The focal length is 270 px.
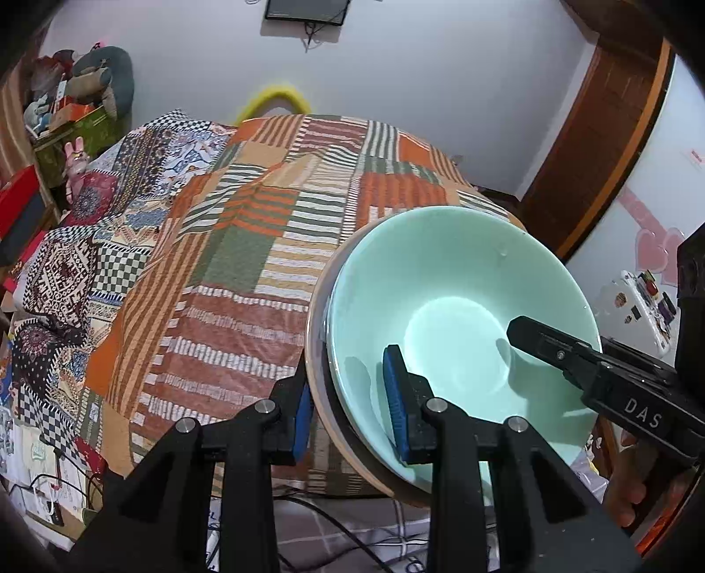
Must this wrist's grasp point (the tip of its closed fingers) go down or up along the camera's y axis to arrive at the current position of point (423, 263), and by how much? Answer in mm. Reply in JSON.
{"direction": "up", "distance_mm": 46}

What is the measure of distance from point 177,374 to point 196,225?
248 millimetres

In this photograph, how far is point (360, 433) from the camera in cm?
7.7

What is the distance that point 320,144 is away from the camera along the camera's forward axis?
67.4cm

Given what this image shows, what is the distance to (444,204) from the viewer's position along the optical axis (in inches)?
18.28

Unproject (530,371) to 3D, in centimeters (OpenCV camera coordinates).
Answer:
(10.9, 5.3, 13.5)

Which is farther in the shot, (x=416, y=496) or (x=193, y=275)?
(x=193, y=275)

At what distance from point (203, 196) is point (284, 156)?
0.795 feet

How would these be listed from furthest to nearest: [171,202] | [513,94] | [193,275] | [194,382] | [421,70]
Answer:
[513,94] → [421,70] → [171,202] → [193,275] → [194,382]

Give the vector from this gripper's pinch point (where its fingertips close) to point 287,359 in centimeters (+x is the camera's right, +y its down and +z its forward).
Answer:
(-6.5, 4.0, 12.9)

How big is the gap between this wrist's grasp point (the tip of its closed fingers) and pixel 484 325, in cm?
8.3

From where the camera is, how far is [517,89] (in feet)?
4.246

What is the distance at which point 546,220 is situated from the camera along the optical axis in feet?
5.933

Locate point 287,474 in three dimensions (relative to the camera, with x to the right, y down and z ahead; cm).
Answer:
(-5.4, 15.7, 18.1)

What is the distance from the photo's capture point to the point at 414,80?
1246 mm

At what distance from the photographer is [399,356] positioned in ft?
0.345

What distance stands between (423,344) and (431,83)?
1745 mm

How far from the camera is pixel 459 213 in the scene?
13.6 cm

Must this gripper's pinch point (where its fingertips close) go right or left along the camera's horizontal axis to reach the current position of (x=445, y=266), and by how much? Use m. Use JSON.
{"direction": "right", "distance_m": 0.052}

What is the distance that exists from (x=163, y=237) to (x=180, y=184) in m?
0.199

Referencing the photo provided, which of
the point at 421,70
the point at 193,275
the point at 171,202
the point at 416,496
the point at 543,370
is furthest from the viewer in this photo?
the point at 421,70

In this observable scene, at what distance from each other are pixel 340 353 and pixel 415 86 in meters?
1.737

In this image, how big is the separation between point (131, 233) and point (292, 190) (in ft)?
1.278

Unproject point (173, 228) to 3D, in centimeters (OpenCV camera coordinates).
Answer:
(-36.5, -11.5, 45.4)

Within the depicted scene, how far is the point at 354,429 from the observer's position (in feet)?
0.258

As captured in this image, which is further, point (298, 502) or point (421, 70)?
point (421, 70)

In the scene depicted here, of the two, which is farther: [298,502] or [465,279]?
[298,502]
